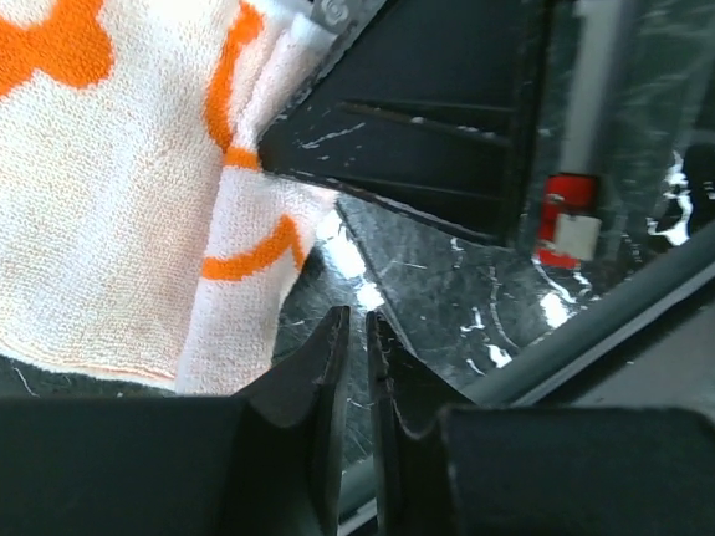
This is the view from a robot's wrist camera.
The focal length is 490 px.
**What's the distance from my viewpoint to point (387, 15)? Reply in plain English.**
Roughly 10 cm.

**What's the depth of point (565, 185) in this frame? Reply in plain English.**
It's roughly 9 cm from the lens.

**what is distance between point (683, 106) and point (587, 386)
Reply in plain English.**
Approximately 20 cm.

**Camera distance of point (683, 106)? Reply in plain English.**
I'd say 7 cm.

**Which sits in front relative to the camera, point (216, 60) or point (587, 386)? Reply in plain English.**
Point (216, 60) is nearer.

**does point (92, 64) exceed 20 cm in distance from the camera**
nope

